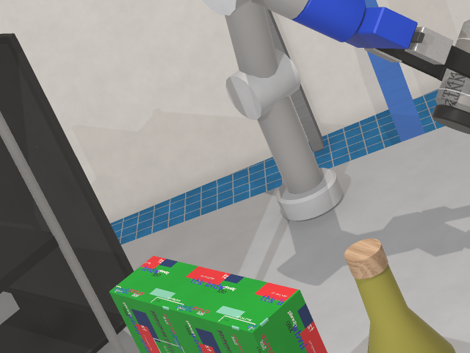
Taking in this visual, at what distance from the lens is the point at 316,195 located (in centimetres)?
170.1

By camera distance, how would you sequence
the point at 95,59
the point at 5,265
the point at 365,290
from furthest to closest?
the point at 95,59, the point at 5,265, the point at 365,290

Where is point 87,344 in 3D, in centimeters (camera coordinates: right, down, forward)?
(-19.0, 21.6, 163.7)

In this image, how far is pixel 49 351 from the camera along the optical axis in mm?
1662

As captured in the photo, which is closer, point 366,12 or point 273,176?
point 366,12

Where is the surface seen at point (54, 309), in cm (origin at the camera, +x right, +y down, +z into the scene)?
(-23.9, 17.5, 168.1)

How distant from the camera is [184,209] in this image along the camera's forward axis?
3648 millimetres

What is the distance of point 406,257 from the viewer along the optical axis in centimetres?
153.9

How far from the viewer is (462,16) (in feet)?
11.846

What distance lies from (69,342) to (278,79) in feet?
1.439

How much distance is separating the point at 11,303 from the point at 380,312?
0.975 meters

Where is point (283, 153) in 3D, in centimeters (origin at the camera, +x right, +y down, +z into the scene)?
(6.5, -3.1, 169.2)

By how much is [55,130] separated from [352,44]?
32.6 centimetres

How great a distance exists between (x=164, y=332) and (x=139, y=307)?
0.095 ft

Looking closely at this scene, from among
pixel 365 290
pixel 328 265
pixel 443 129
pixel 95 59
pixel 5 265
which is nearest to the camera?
pixel 365 290

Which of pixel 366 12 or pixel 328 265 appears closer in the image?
pixel 366 12

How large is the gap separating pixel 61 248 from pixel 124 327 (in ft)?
1.434

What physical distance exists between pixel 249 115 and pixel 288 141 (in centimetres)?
6.3

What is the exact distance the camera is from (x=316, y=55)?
361.7 cm

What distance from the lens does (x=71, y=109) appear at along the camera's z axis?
11.857ft

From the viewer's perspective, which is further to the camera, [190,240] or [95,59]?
[95,59]

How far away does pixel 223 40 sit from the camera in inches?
140.69

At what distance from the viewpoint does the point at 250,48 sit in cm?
161.3
